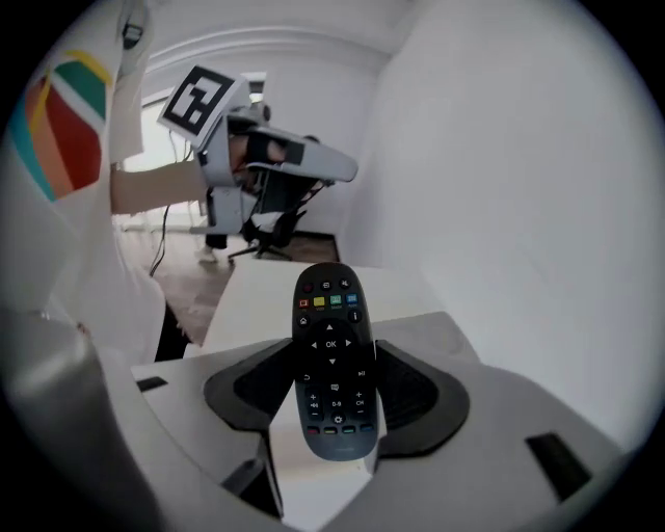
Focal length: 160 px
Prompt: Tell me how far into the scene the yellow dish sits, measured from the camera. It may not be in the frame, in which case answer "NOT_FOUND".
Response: NOT_FOUND

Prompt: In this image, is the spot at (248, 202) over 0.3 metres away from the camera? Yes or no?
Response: no

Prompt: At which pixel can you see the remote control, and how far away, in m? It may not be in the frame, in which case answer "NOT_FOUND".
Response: (330, 311), 0.094 metres

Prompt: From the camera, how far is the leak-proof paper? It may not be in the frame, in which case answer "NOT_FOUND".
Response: NOT_FOUND

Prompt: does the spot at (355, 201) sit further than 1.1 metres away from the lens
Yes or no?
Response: yes

